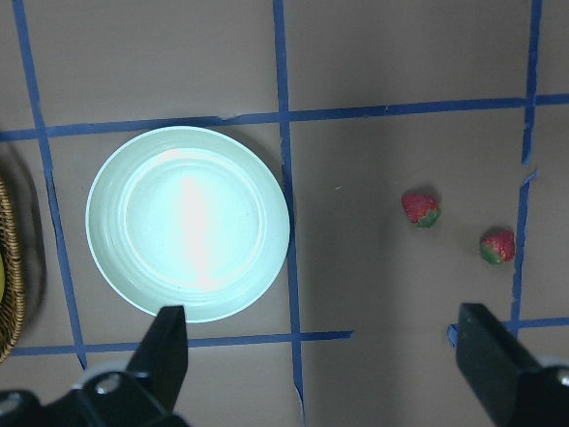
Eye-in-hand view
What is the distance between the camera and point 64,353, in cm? It's roughly 50.4 centimetres from the lens.
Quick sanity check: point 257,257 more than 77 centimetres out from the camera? No
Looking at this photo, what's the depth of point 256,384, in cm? I'd say 51.3 centimetres.
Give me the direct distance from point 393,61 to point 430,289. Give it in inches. Roughly 9.4 inches in a straight line.
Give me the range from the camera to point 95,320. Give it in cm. 49.4 centimetres or so.
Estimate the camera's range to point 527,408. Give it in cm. 9.5 centimetres.
